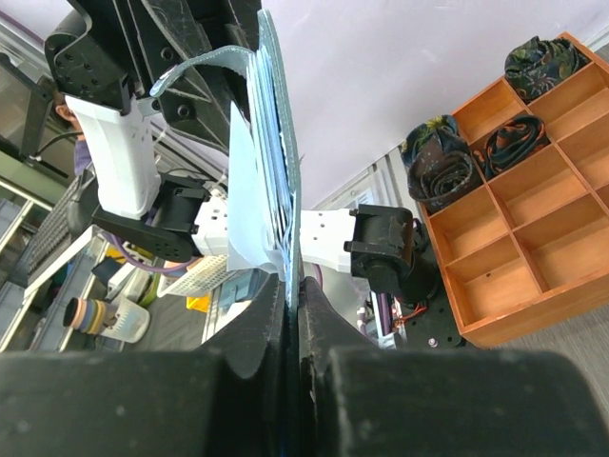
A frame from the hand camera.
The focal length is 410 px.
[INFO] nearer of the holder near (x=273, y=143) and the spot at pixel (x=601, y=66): The holder near (x=273, y=143)
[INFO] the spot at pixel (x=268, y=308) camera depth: 10cm
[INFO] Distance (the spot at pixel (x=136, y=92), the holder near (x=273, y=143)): 27cm
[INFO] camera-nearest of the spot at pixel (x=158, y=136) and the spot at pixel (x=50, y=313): The spot at pixel (x=158, y=136)
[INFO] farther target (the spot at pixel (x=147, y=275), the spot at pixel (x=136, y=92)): The spot at pixel (x=147, y=275)
